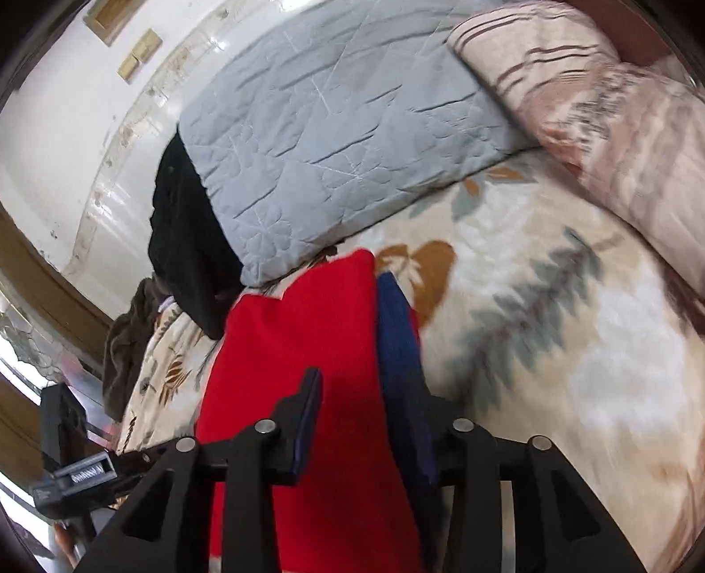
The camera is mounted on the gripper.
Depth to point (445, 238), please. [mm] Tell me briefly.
The z-distance from the camera to point (445, 238) is 245 mm.
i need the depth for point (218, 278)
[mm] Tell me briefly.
The z-distance from the camera to point (218, 278) is 409 mm.
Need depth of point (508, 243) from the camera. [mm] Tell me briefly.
Along the camera's viewing axis, point (508, 243) is 197 mm out.
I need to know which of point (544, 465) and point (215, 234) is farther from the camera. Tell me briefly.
Comparing point (215, 234) and point (544, 465), the more distant object is point (215, 234).
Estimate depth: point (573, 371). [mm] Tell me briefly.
Point (573, 371) lies at roughly 106 mm from the camera.
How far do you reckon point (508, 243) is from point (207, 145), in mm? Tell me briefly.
The Euclidean distance from point (508, 243) to point (207, 145) measures 408 mm.
